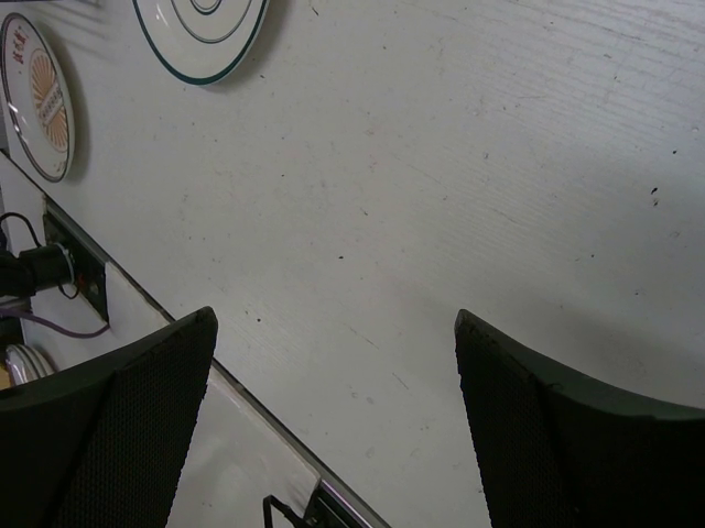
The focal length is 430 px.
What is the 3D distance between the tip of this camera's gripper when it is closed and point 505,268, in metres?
0.131

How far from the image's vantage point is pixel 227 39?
324mm

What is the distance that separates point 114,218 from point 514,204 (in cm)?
50.1

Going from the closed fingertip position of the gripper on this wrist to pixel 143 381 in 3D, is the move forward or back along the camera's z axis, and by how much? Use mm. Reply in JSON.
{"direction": "back", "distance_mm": 51}

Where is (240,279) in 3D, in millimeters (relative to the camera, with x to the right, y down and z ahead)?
(-105, 9, 406)

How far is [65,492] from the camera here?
73 millimetres

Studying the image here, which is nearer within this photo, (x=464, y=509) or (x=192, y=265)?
(x=464, y=509)

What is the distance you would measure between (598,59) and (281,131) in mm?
208

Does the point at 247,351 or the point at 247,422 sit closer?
the point at 247,351

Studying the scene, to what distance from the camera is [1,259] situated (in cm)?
55.8

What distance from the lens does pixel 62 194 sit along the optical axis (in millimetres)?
629

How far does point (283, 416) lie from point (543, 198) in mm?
320

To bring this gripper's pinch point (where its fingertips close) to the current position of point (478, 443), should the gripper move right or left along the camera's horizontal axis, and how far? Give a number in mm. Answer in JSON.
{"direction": "right", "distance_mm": 42}

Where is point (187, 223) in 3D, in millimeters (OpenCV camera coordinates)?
(-167, -47, 435)

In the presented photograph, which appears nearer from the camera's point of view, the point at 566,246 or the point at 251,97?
the point at 566,246

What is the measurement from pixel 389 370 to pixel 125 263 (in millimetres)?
411

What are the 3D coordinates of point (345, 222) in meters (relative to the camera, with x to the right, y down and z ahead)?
(-0.005, -0.034, 0.305)

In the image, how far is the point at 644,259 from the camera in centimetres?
19.8

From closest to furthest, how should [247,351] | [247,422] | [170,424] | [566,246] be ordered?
[170,424] < [566,246] < [247,351] < [247,422]

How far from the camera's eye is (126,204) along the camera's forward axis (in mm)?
510

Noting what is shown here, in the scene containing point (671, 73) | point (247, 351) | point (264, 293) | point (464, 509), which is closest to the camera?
point (671, 73)

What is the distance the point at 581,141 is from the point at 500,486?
0.166 meters

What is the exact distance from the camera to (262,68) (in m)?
0.313

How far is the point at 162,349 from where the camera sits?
108 mm

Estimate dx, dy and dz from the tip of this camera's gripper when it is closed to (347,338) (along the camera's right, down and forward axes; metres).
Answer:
(0.002, 0.036, 0.188)

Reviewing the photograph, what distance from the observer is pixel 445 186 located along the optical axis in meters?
0.250

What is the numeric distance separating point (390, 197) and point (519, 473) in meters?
0.205
